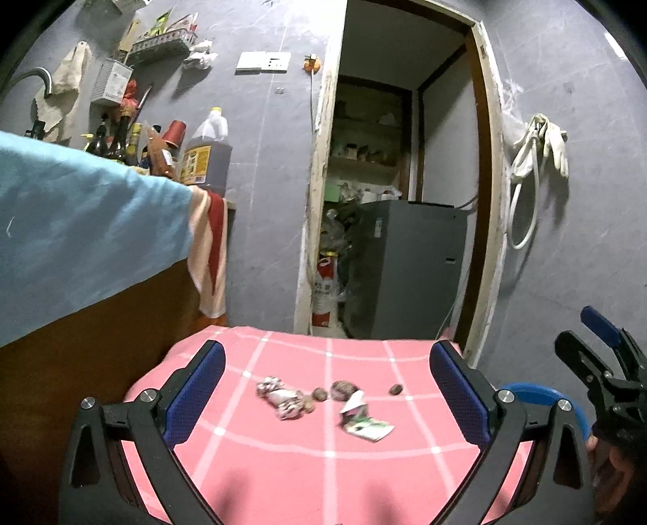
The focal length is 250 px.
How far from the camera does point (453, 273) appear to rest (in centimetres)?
120.3

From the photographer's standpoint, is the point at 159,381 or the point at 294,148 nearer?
the point at 159,381

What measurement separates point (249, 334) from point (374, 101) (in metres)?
2.235

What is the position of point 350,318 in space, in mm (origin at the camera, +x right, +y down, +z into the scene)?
(158, 291, 1533)

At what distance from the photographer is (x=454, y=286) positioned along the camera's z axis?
1214 millimetres

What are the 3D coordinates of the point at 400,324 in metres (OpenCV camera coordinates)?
(0.383, 0.263, 1.204)

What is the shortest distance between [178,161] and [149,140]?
17.5cm

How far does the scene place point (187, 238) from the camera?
14.23 inches

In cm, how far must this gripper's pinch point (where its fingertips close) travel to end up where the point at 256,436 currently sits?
15.2

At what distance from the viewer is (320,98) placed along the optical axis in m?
0.638

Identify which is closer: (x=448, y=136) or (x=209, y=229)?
(x=209, y=229)

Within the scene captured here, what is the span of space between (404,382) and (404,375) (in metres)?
0.020

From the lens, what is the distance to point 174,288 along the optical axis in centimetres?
34.1

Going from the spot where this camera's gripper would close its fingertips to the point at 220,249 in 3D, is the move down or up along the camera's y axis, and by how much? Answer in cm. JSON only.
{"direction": "up", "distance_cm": 8.8}

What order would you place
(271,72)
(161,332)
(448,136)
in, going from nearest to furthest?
1. (161,332)
2. (271,72)
3. (448,136)

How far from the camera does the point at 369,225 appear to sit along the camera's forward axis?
1.319m

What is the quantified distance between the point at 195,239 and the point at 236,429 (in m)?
0.325

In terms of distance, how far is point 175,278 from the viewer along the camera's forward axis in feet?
1.122

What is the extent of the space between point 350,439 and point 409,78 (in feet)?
7.865

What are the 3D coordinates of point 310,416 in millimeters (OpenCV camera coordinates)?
(-16, 159, 240)

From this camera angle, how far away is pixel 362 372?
34.7 centimetres

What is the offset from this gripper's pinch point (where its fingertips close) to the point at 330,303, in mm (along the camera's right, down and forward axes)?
(40, 182, 1569)

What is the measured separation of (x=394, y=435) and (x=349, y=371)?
0.468 ft

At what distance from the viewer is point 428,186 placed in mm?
1678

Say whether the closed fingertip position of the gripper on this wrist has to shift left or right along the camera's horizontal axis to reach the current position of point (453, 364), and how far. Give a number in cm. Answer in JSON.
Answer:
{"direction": "right", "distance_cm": 5.1}

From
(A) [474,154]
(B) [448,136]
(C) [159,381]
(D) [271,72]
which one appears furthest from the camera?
(B) [448,136]
